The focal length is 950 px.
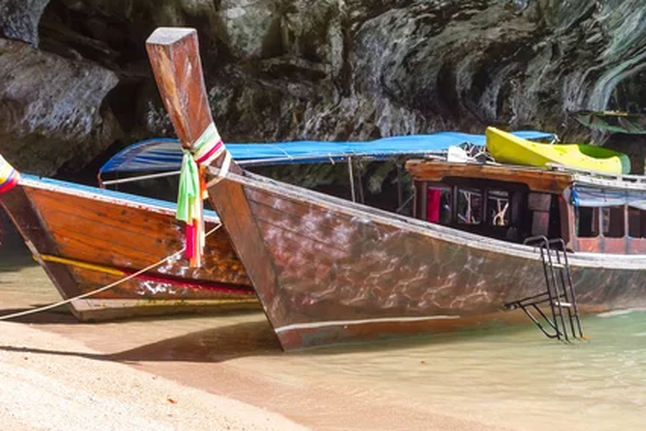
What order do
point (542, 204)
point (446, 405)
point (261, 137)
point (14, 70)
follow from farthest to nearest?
point (261, 137), point (14, 70), point (542, 204), point (446, 405)

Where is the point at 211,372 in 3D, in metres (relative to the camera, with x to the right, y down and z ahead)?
(-0.74, 1.04, 6.30)

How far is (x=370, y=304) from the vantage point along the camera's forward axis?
287 inches

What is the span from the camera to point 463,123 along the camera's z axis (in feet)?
59.6

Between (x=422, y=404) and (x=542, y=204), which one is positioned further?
(x=542, y=204)

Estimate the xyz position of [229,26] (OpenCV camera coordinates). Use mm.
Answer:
(-1338, -2710, 13563)

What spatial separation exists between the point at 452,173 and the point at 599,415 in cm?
364

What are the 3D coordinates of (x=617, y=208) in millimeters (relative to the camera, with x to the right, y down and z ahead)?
(2961, -68, 9449)

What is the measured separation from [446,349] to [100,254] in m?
2.92

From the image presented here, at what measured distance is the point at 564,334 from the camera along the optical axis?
803 cm

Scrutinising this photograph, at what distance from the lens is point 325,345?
7226mm

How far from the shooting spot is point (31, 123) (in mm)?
12102

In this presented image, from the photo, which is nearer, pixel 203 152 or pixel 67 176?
pixel 203 152

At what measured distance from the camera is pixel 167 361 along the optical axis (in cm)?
656

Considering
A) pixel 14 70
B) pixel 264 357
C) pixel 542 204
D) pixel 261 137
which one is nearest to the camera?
pixel 264 357

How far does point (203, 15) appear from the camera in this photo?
13.5m

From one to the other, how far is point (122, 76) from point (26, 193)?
22.5 feet

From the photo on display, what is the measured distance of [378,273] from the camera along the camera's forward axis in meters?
7.17

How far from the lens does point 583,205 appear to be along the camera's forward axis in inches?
349

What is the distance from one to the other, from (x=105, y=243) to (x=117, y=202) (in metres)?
0.36

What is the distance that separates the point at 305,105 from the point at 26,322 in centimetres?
835

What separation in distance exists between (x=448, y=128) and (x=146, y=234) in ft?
35.7

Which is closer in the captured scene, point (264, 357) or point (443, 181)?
point (264, 357)
